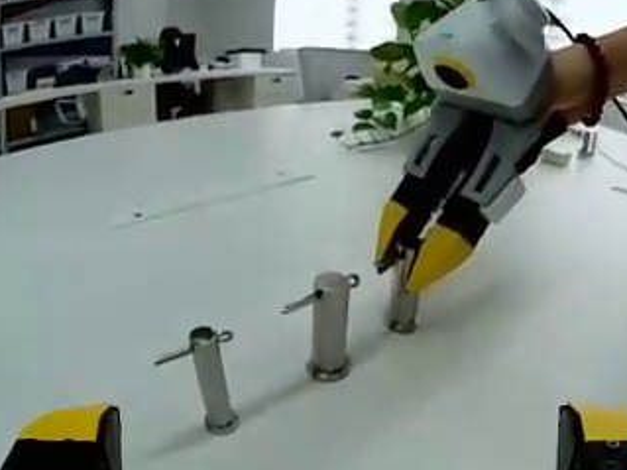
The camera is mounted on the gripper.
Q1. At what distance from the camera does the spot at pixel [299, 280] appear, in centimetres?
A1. 34.1

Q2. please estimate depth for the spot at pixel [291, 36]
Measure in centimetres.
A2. 409.2

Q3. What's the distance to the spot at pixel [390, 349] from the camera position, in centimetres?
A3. 26.4

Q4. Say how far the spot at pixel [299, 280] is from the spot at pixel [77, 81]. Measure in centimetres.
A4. 353.7

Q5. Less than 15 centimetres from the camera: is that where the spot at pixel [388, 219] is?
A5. No.

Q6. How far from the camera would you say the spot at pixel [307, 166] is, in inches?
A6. 25.1

